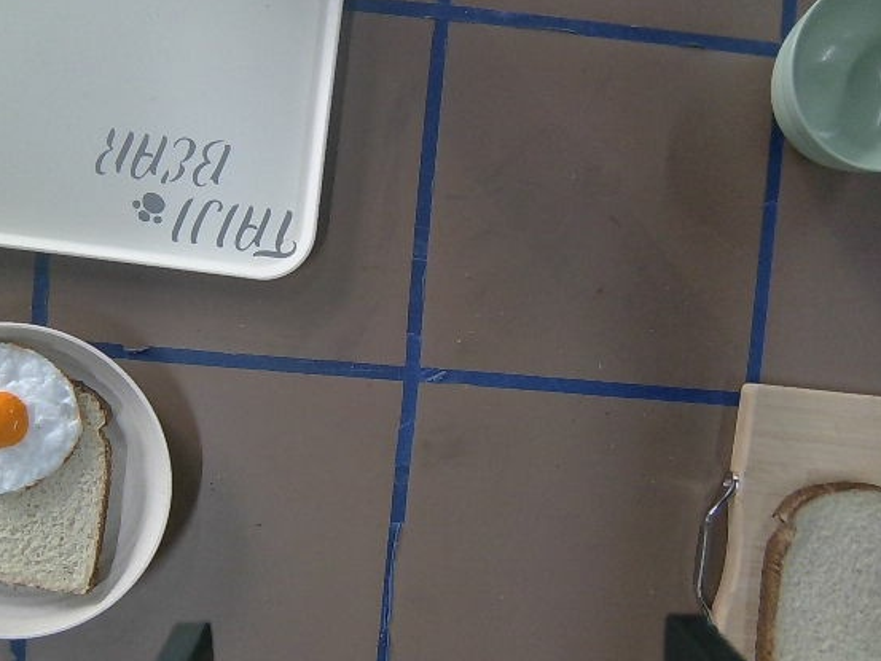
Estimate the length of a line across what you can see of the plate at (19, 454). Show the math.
Real size ≈ 19.6 cm
Edge pixels: (19, 324), (19, 637)
Apparent size = 637 - 324 = 313 px
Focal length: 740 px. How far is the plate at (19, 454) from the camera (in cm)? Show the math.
Distance from the camera = focal length * real size / apparent size = 740 * 19.6 / 313 = 46.3 cm
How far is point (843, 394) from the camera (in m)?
0.501
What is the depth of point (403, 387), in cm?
49.2
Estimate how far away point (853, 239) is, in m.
0.504
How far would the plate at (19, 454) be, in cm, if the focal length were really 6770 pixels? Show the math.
Distance from the camera = focal length * real size / apparent size = 6770 * 19.6 / 313 = 423.9 cm
